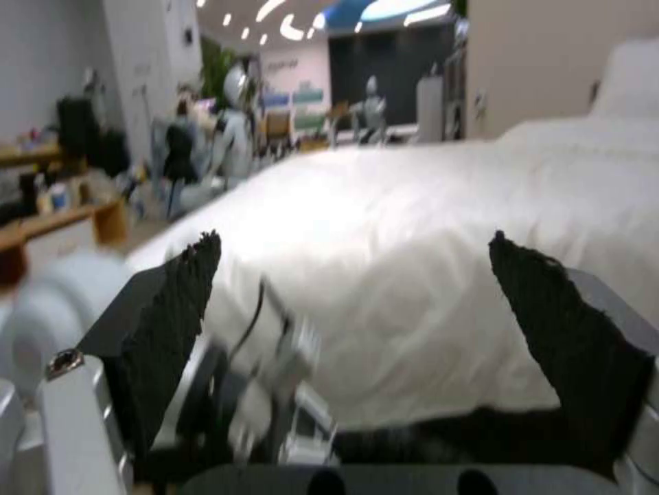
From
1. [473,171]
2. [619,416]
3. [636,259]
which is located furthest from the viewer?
[473,171]

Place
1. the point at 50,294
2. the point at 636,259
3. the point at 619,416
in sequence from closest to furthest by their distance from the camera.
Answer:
the point at 619,416 → the point at 50,294 → the point at 636,259

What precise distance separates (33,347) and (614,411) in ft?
1.059

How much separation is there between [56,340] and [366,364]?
38.5cm

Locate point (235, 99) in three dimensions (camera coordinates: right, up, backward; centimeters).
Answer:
(-66.0, 75.5, -226.5)

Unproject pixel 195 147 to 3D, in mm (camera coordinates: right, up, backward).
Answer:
(-1117, 610, -2710)

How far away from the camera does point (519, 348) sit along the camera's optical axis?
19.63 inches

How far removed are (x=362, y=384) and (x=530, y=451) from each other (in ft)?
1.107

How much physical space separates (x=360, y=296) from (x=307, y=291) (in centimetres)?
7.9

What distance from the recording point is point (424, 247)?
0.510 metres

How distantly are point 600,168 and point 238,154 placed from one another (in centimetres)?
200.9

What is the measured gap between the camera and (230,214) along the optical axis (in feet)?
2.563

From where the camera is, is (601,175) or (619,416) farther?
(601,175)

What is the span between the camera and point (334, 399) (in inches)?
21.02

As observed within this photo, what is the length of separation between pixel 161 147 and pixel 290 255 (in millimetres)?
2655

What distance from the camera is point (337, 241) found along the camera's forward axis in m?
0.541

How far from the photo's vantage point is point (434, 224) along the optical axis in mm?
534

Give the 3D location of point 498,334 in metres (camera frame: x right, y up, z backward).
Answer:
(0.250, -0.099, -0.498)

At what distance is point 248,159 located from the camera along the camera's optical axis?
92.02 inches

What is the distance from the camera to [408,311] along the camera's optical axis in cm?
50.2

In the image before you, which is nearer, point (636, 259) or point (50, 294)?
point (50, 294)

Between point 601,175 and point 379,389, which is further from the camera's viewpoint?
point 601,175

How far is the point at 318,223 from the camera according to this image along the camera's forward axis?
0.612 meters
